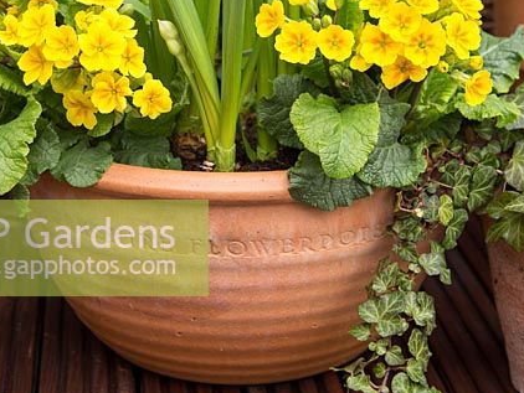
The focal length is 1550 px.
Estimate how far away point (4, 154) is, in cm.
126.3
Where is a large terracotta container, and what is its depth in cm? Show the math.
Pixel: (245, 279)
Edge pixels: (68, 301), (374, 272)
Apparent size = sqrt((374 - 68)^2 + (301 - 272)^2) = 307 px
True size: about 25.6 cm
Depth = focal length * true size / apparent size = 1550 * 25.6 / 307 = 129.3 cm
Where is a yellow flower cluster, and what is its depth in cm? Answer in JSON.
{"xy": [45, 27], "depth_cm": 126.4}
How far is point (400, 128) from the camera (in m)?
1.30
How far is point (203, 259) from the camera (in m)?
1.28
